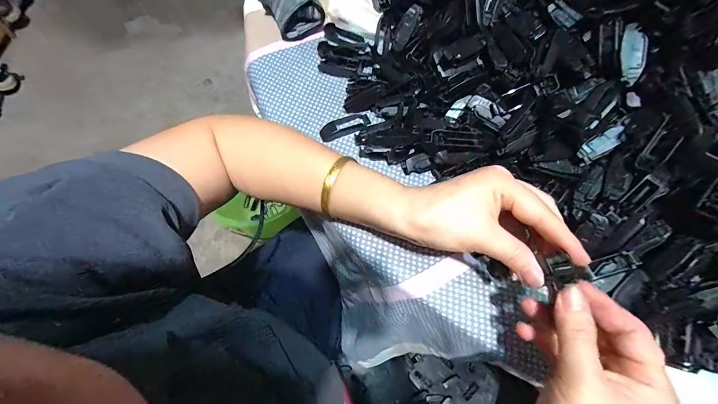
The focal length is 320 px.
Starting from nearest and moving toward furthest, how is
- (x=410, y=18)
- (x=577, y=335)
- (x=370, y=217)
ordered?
1. (x=577, y=335)
2. (x=370, y=217)
3. (x=410, y=18)

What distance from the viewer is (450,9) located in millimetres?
340

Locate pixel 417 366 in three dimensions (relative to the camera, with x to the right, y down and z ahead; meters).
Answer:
(0.178, 0.498, 0.979)

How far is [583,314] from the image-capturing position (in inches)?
7.55

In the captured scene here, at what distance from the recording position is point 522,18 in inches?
12.32

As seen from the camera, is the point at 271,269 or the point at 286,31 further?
the point at 271,269

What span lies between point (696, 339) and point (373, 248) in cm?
26.9

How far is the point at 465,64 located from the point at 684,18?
6.38 inches

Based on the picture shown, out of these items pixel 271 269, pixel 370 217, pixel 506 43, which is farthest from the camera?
pixel 271 269

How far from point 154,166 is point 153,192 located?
0.085ft

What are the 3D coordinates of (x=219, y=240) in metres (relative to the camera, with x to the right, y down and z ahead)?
(-0.484, 0.133, 1.121)

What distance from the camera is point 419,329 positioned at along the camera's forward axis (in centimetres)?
34.5

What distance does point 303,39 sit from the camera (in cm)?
40.8

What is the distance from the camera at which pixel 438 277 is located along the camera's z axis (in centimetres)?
29.4

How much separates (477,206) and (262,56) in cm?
32.8

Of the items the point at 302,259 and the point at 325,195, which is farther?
the point at 302,259

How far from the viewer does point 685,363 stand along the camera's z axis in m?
0.260

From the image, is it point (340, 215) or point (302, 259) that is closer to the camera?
point (340, 215)

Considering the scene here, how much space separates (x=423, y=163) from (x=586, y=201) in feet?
0.472

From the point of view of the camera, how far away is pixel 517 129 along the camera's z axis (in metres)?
0.295

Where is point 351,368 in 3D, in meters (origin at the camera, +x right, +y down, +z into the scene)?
(-0.022, 0.505, 0.980)

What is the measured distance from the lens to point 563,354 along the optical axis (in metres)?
0.189

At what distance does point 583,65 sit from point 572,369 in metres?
0.247
